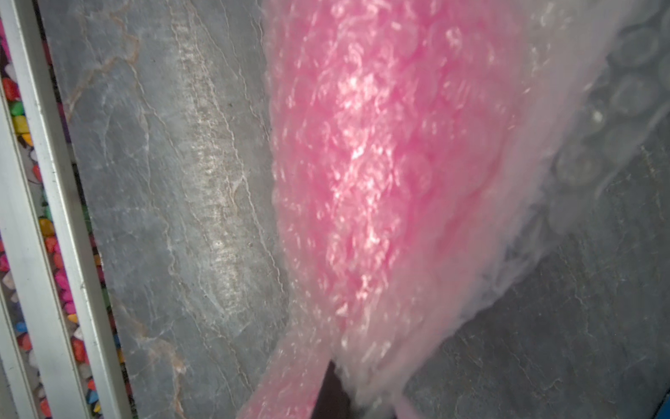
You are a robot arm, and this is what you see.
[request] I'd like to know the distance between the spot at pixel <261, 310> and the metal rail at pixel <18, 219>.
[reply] About 15.0 centimeters.
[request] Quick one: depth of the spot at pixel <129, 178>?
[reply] About 17.3 centimeters.
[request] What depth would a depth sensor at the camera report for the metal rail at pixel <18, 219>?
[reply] About 17.7 centimeters.
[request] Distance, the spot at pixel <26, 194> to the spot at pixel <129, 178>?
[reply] About 6.0 centimeters.
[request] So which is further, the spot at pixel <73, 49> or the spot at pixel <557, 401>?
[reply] The spot at pixel <557, 401>.
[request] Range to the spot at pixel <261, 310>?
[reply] About 18.6 centimeters.
